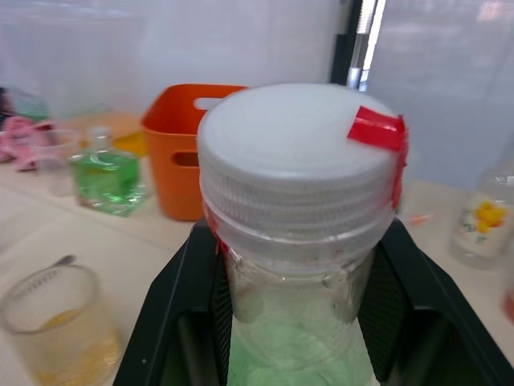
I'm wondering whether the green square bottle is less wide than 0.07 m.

no

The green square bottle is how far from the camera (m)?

~0.459 m

